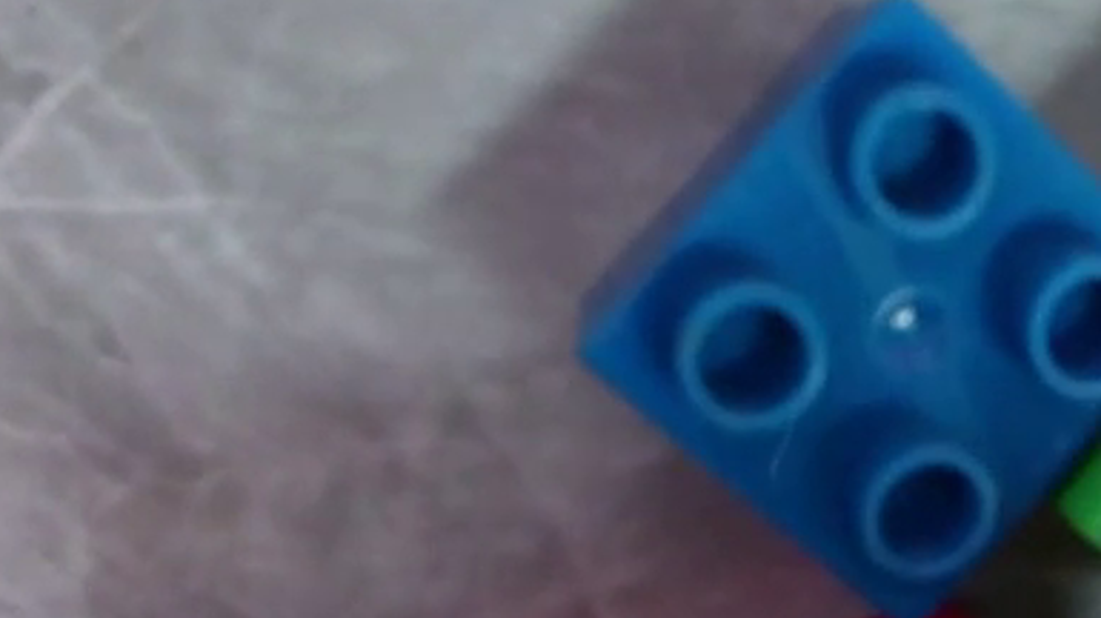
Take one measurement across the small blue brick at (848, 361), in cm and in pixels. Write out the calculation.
Real span: about 3.1 cm
Endpoints: (738, 487), (1048, 135)
Span in pixels = sqrt((1048 - 738)^2 + (487 - 135)^2) = 469 px
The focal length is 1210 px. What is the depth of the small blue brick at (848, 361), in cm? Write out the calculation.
Distance from the camera = focal length * real span / span in pixels = 1210 * 3.1 / 469 = 8.0 cm
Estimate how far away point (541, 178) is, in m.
0.094
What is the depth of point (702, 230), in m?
0.076
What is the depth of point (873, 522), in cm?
7.4
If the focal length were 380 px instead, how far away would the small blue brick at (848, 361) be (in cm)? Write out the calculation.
Distance from the camera = focal length * real span / span in pixels = 380 * 3.1 / 469 = 2.5 cm
